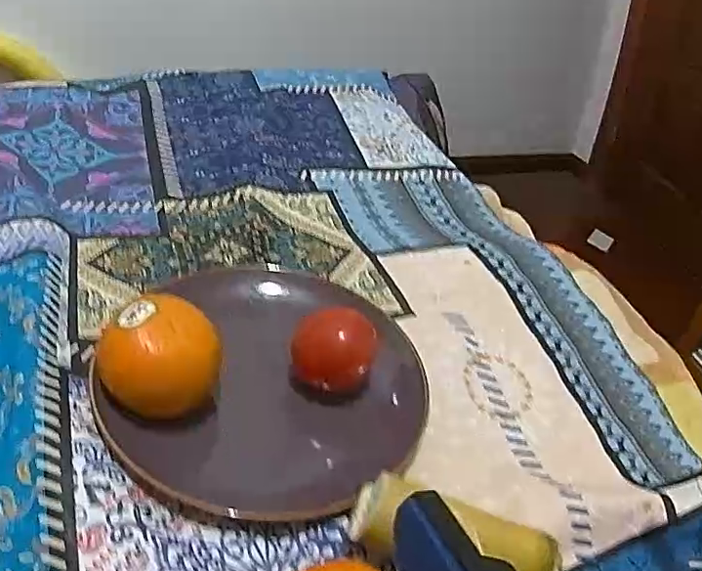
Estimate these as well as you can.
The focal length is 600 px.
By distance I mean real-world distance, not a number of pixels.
Q: what is distance between point column 420, row 197 and point column 529, row 101
A rough figure will do. Reply in plain English.
A: About 66 in, straight-line.
Q: How far away from the viewer does point column 220, row 54 sit? A rough figure will do. Reply in plain English.
A: The camera is 56 in from point column 220, row 54.
Q: in the picture how much farther away point column 529, row 101 is than point column 440, row 18
A rough figure will do. Reply in plain English.
A: Estimated 16 in.
Q: From where the camera stands, is point column 282, row 379 or point column 420, row 197 closer? Reply in plain English.
A: Point column 282, row 379, by the look of it.
Q: What is the distance between the camera and point column 207, row 461? A rough figure will do. Reply in plain English.
A: 12 in or so.
Q: If you measured straight from point column 207, row 461 to point column 220, row 54 with a ruler, what would you get? A rough figure will do. Reply in plain English.
A: Best guess: 52 in.
Q: Compute the depth of point column 348, row 419 in camera coordinates. A rough figure will do. Reply in plain English.
A: About 13 in from the camera.
